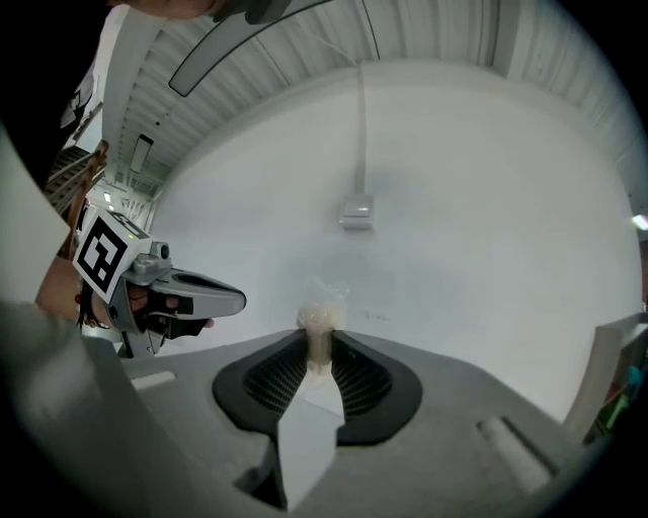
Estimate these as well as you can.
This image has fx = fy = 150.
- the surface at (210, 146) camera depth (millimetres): 1057
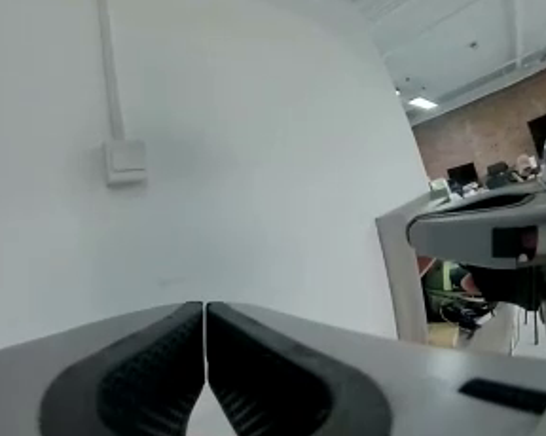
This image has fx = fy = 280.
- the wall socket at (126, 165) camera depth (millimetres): 500
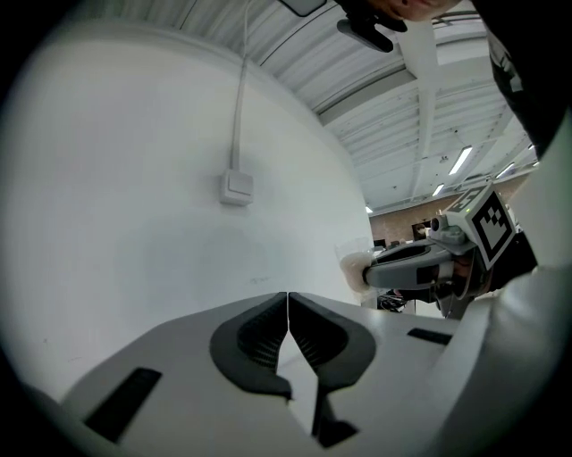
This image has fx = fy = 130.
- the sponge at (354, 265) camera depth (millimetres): 158
